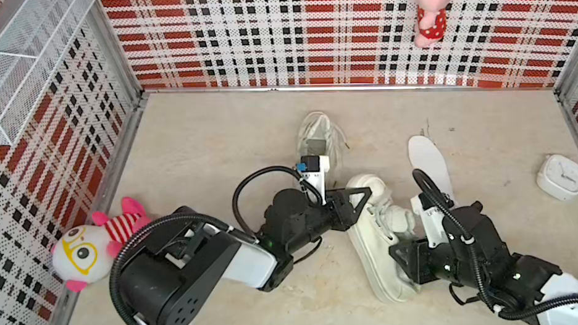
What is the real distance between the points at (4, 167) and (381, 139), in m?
0.78
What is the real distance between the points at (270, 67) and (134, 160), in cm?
42.6
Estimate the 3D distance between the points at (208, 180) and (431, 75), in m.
0.66
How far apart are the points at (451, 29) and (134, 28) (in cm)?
79.3
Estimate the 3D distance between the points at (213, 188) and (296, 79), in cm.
40.5
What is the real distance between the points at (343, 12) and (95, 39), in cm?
60.3
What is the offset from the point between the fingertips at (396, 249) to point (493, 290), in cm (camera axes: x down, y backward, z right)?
0.2, 21.3, 10.0
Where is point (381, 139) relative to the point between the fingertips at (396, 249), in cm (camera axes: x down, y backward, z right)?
-19.7, -32.0, 1.0
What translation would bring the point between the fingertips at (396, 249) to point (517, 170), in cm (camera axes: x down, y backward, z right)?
-12.5, -24.0, 31.9
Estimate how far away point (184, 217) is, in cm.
55.3
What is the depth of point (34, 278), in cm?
86.0
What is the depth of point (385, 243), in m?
0.84
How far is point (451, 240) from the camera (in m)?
0.64
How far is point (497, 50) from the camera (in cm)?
120.1
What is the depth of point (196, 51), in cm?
119.4
